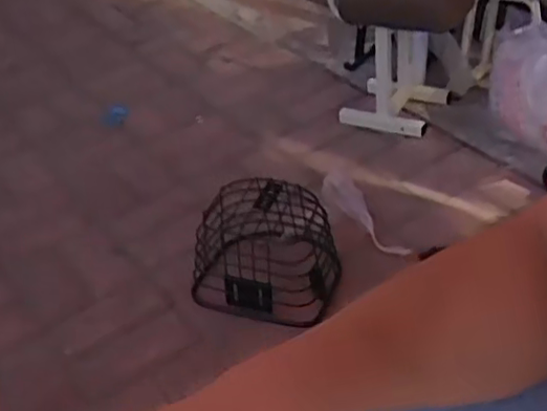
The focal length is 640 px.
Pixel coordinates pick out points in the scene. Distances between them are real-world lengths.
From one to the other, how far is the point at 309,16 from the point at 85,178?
88.8 centimetres

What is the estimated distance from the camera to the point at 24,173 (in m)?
1.37

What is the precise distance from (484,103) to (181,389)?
897 millimetres

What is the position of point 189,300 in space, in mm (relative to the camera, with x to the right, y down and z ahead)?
(-141, 162, 1068)

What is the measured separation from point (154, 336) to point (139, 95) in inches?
30.89

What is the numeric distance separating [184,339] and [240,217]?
0.24m

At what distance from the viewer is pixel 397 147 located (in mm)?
1318

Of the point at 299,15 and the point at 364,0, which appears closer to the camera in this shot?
the point at 364,0

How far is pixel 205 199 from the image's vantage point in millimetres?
1355

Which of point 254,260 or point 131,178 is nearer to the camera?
point 254,260

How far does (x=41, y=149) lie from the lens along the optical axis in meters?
1.37

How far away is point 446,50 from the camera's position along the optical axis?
5.083 feet

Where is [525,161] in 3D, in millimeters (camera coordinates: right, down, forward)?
(489, -79, 1262)

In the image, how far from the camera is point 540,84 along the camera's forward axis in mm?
1159

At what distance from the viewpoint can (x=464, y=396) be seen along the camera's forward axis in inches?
12.22

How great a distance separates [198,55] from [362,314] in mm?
1466

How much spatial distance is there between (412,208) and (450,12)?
368 mm

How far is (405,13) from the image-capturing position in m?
1.23

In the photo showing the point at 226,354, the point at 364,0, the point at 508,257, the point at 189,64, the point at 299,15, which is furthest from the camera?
the point at 299,15

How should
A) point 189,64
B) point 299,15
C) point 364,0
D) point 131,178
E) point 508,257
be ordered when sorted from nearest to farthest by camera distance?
point 508,257, point 364,0, point 131,178, point 189,64, point 299,15

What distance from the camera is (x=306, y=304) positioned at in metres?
0.98

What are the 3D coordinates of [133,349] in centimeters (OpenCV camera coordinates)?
(-20.9, 21.7, 94.0)
